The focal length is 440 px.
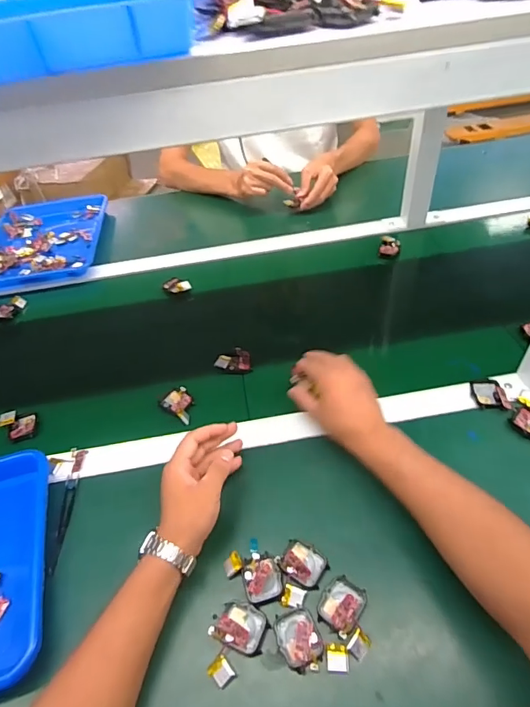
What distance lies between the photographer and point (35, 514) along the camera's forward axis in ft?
1.611

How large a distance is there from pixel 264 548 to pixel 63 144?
0.421m

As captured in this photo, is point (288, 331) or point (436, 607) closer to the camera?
point (436, 607)

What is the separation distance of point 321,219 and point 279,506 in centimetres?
65.0

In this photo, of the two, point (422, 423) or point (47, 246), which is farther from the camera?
point (47, 246)

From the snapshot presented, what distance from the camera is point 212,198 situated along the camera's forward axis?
3.515 feet

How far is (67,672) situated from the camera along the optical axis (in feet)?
1.180

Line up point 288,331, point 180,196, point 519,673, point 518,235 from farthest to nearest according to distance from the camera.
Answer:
point 288,331
point 180,196
point 518,235
point 519,673

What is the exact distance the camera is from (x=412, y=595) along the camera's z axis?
0.424 meters

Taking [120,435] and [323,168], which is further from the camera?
[323,168]

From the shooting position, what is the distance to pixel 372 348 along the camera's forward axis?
1245 mm

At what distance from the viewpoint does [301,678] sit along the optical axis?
0.394m

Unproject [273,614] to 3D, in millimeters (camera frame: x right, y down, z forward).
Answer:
(9, 254, 428)

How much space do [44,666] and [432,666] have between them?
0.357m

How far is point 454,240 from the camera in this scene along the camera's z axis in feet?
2.854

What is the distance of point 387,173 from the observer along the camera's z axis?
3.561 ft

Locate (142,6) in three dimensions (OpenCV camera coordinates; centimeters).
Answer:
(-7.5, -21.2, 26.8)

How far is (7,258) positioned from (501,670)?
0.991 metres

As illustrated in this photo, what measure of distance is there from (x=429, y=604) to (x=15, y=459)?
19.12 inches

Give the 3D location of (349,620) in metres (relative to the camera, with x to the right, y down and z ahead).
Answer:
(0.078, 0.247, 0.406)

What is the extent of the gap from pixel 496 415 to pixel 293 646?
0.360 meters

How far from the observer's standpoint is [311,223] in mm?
947

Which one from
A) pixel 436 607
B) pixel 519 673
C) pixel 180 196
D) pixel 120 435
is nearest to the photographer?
pixel 519 673
